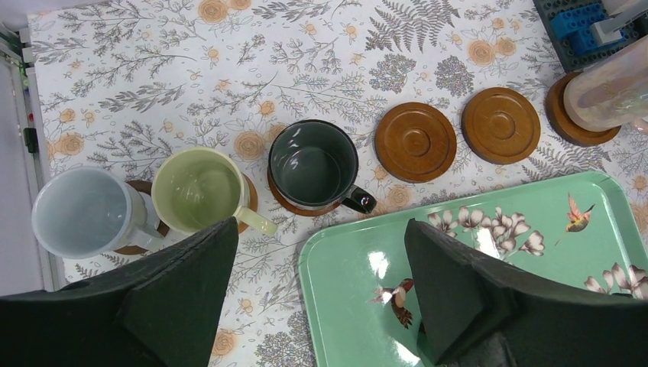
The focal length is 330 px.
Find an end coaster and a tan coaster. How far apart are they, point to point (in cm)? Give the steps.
End coaster: pixel (500, 121), depth ≈ 45.3 cm
Tan coaster: pixel (415, 143), depth ≈ 43.8 cm
Offset across the image ≈ 12.8 cm
Depth offset = 45.3 − 43.8 = 1.5 cm
Straight-line distance = √(offset across the image² + depth offset²) = √(12.8² + 1.5²) = 12.9 cm
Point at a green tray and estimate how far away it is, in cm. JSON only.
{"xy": [354, 258], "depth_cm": 40.9}
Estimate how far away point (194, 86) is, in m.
0.434
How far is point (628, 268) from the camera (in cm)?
43.5
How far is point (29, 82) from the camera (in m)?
0.428
